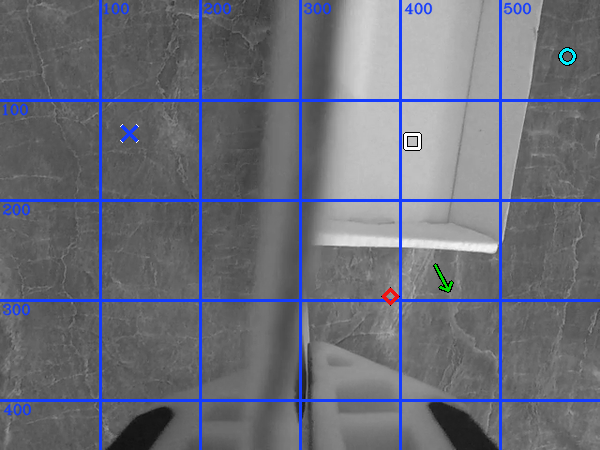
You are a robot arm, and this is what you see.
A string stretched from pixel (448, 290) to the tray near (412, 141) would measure 3.7 inches.
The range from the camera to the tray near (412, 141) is 8.1 inches.
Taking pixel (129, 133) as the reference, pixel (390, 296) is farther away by 1.4 inches.
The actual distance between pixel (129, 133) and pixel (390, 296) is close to 6.7 inches.
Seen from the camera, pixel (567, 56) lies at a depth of 8.6 inches.
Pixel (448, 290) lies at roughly 8.9 inches from the camera.
